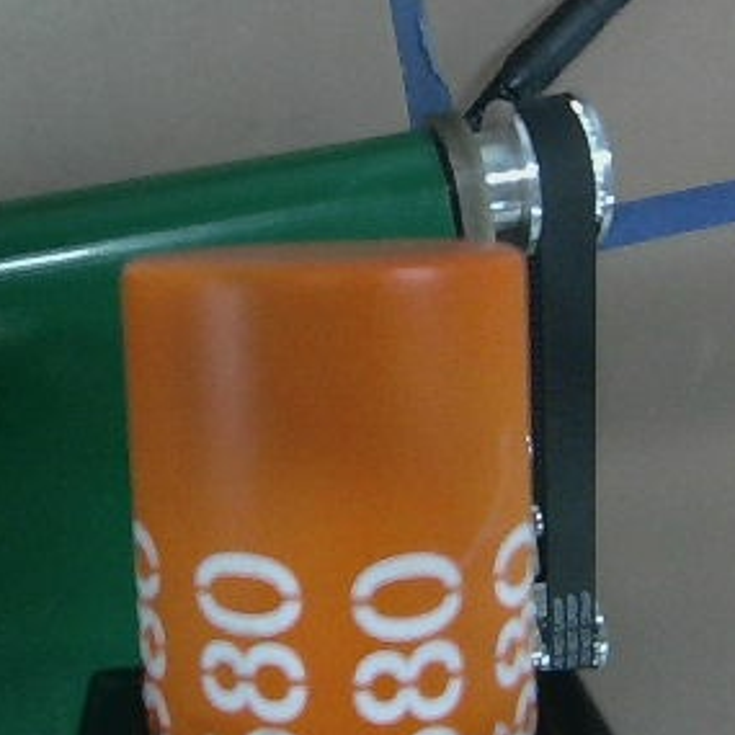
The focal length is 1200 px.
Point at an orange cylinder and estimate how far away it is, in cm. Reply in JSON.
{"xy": [331, 393], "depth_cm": 11.7}
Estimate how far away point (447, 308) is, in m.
0.12
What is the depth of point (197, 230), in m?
0.20
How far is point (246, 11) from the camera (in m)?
0.26
